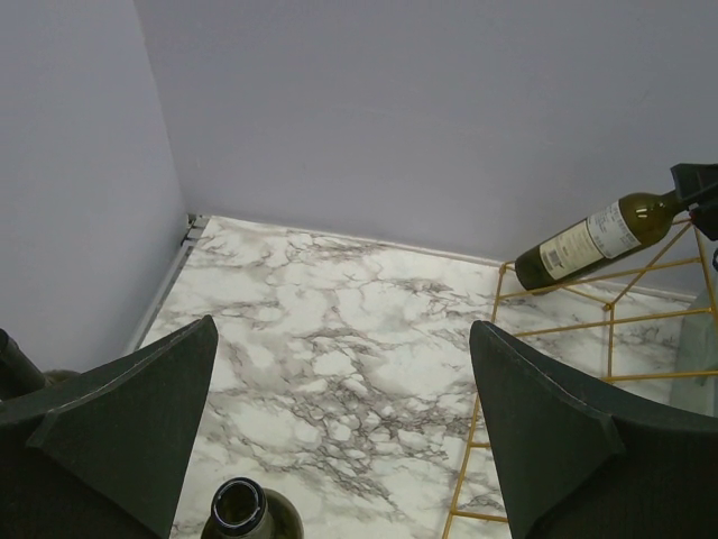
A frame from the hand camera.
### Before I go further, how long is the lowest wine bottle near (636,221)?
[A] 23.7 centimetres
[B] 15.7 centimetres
[A] 23.7 centimetres

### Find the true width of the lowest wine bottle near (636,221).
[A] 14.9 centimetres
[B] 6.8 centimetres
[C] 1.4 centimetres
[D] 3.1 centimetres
[B] 6.8 centimetres

